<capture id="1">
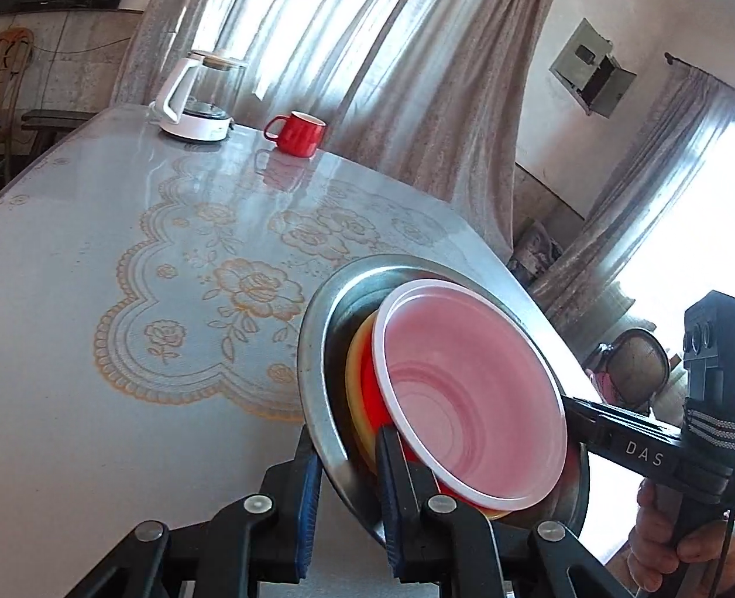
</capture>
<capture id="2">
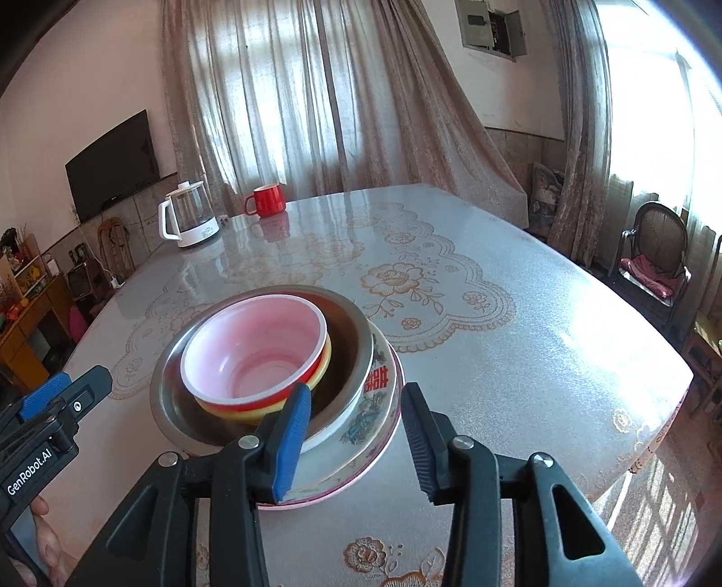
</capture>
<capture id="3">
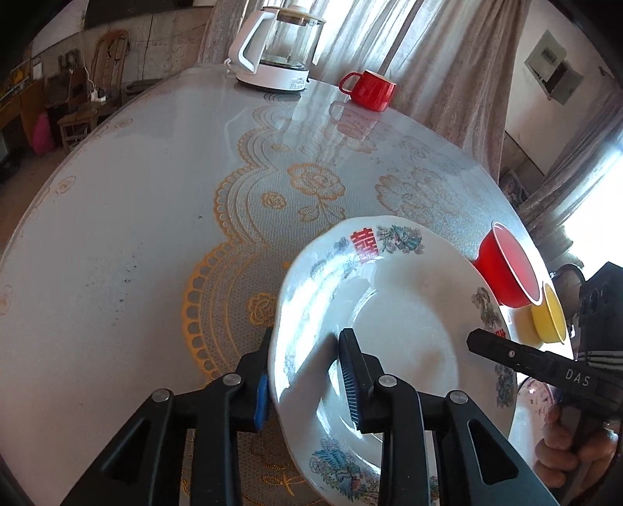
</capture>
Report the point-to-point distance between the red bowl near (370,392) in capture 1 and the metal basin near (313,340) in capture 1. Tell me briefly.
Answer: Somewhere around 3.0 centimeters.
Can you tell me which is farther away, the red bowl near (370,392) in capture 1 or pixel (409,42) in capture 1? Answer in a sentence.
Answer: That's pixel (409,42) in capture 1.
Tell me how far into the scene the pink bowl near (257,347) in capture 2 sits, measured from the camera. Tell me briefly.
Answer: 23.6 centimeters.
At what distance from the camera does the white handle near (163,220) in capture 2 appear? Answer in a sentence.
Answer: The depth is 55.5 centimeters.
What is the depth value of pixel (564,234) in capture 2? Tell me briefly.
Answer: Around 174.0 centimeters.
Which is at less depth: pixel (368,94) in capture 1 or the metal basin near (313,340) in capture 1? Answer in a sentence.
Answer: It looks like the metal basin near (313,340) in capture 1 is nearer.
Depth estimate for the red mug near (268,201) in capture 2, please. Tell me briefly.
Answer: Approximately 71.2 centimeters.
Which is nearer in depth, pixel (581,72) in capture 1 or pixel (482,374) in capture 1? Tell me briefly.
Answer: pixel (482,374) in capture 1
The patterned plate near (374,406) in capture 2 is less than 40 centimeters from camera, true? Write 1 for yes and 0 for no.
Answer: 1
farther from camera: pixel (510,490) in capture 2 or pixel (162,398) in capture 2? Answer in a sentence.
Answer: My answer is pixel (162,398) in capture 2.
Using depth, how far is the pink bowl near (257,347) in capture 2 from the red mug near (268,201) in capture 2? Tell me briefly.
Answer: About 61.2 centimeters.
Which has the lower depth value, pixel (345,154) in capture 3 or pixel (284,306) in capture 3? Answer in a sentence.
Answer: I'd say pixel (284,306) in capture 3.
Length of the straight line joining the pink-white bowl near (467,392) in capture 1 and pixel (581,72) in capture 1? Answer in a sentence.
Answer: I get 283.5 centimeters.
